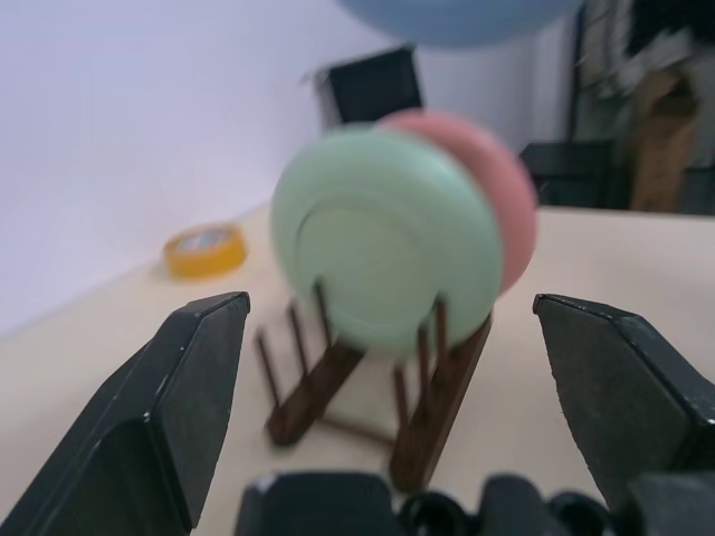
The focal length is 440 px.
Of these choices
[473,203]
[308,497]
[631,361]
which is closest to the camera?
[308,497]

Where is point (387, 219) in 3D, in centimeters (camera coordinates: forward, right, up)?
(24.9, 1.6, 2.8)

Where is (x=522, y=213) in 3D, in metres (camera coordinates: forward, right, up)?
(0.292, 0.109, 0.037)

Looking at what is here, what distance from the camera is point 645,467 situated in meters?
0.067

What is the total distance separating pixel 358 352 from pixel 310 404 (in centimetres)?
7.4

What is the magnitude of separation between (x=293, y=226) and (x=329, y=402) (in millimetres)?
139

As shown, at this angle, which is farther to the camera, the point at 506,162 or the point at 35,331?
the point at 35,331

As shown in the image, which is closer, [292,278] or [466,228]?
[466,228]

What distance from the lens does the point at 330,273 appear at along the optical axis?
29.1 centimetres

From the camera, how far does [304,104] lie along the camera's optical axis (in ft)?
2.661

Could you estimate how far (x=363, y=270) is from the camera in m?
0.277

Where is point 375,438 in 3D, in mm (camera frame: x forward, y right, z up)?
(298, 12, -114)

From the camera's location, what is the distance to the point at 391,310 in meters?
0.284

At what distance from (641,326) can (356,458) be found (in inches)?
9.72

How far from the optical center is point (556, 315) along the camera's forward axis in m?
0.094

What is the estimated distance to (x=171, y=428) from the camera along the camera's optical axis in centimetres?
6.3

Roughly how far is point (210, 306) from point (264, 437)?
25.7 centimetres

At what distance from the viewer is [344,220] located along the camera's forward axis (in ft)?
0.865

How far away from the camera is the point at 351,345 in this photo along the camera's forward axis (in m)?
0.370

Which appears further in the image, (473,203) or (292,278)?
(292,278)

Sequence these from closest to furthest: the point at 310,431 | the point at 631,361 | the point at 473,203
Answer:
the point at 631,361, the point at 473,203, the point at 310,431

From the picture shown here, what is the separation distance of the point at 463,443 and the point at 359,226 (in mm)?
159

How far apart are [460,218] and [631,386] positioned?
0.561 feet
